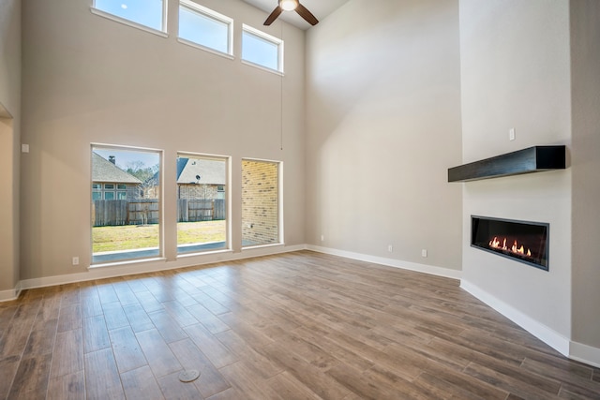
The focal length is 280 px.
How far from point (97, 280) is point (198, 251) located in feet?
5.62

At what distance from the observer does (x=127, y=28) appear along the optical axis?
486cm

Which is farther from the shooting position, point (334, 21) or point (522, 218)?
point (334, 21)

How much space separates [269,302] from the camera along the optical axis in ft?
11.5

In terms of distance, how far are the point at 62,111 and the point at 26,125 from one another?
0.50 m

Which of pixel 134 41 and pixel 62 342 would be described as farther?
pixel 134 41

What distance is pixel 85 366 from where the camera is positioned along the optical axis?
7.06 ft

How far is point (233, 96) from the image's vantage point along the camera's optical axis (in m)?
6.10

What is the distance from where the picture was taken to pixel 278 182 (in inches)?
276

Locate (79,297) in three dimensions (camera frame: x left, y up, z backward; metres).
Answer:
(2.95, -1.30, -3.70)

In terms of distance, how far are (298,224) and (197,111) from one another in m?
3.58

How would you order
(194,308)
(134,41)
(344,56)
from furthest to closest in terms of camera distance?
(344,56) → (134,41) → (194,308)

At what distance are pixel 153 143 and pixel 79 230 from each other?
1862mm

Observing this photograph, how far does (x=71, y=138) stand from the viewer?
4375mm

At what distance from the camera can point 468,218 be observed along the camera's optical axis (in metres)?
3.93

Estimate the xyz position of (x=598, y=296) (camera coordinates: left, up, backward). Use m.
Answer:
(-2.31, -0.75, -2.14)

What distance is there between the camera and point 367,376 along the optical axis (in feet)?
6.64

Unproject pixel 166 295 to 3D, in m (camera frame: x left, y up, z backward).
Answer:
(1.82, -1.30, -3.77)

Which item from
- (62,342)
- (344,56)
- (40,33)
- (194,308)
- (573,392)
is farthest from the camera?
(344,56)

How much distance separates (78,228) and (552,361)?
19.9 feet

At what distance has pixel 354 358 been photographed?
7.40 ft

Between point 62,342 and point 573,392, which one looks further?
point 62,342

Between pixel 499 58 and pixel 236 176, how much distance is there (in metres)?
4.86
